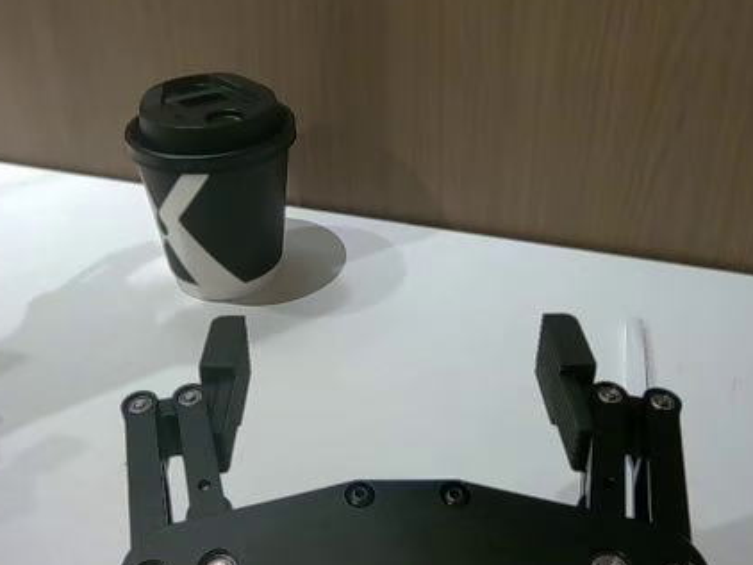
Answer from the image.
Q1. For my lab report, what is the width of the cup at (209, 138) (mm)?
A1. Maybe 72 mm.

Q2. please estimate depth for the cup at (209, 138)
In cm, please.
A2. Approximately 34.3 cm.

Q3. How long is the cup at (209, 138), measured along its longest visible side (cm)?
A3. Maybe 12.3 cm.

